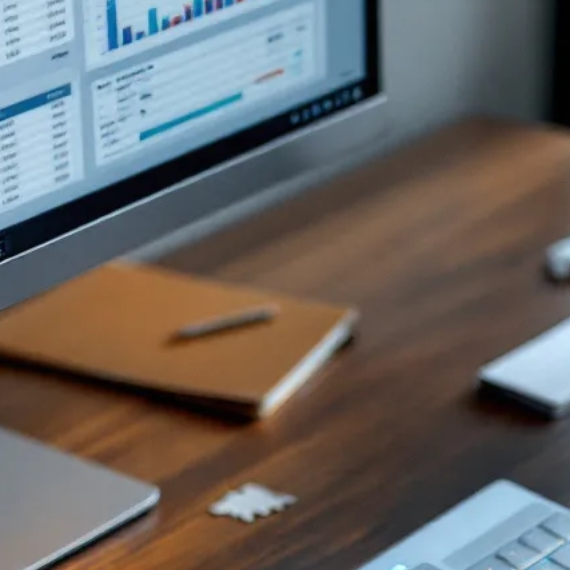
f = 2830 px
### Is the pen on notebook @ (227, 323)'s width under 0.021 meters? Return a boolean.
True

